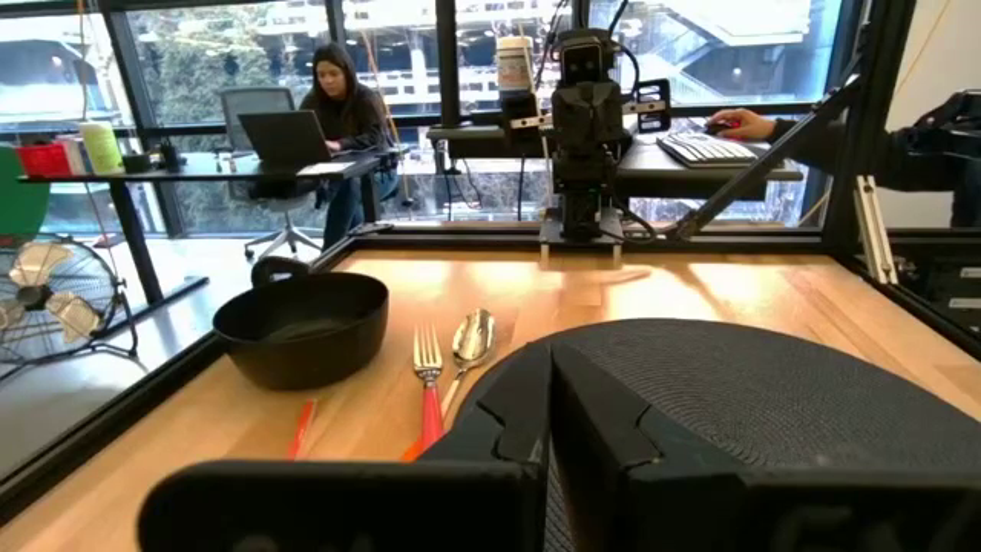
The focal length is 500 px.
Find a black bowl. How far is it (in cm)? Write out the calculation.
Position in the image: (292, 347)
Edge pixels: (230, 351), (387, 312)
Apparent size = √((387 − 230)² + (351 − 312)²) = 162 px
True size ≈ 13.7 cm
Distance = focal length × true size ÷ apparent size = 500 × 13.7 ÷ 162 = 42.3 cm
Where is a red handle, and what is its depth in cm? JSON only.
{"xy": [431, 400], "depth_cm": 41.5}
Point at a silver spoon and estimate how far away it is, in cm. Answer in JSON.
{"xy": [475, 331], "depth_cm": 50.3}
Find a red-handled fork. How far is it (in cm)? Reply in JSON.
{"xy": [426, 358], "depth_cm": 48.4}
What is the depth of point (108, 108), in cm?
340.7
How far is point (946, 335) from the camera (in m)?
0.509
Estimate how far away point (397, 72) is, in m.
3.221
